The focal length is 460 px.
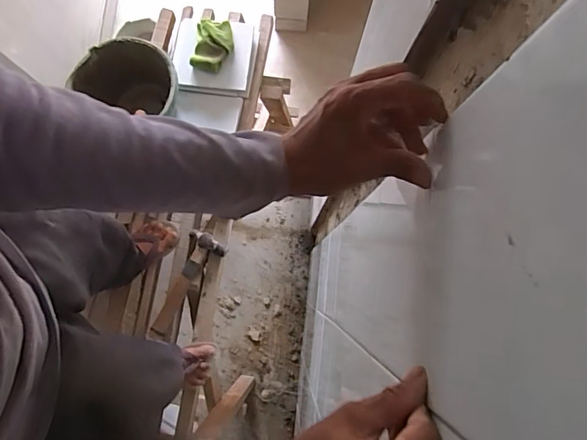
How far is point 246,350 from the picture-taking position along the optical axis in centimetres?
197.4

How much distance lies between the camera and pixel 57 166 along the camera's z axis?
0.998 feet

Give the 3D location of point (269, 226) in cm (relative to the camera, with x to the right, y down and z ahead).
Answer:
(-10.7, 2.6, 202.9)

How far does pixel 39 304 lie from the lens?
437 millimetres

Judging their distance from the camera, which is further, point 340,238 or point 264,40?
point 340,238

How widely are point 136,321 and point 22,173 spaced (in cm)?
100.0

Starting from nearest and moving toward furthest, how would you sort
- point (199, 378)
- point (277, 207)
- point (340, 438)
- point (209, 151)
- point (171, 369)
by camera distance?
point (340, 438) → point (209, 151) → point (171, 369) → point (199, 378) → point (277, 207)

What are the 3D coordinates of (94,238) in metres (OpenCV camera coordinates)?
(-0.315, 0.028, 0.723)

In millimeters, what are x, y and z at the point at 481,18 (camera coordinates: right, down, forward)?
(133, -143, 327)

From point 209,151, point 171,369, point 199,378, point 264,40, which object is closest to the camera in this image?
point 209,151

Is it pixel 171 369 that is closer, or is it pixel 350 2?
pixel 171 369

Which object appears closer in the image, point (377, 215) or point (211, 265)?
point (211, 265)

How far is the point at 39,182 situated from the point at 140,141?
0.072 m

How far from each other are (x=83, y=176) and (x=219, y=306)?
1.744 m

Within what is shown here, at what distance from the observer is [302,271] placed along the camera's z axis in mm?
2006

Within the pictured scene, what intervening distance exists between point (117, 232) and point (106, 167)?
0.539 m

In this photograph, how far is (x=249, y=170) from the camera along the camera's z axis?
0.338 m

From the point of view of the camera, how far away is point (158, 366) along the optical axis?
2.716 ft

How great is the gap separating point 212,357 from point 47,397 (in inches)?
30.81

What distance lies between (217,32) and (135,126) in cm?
98.3

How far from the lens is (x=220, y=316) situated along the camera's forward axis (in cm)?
199.8

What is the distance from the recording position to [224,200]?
1.200ft

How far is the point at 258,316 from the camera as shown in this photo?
78.58 inches
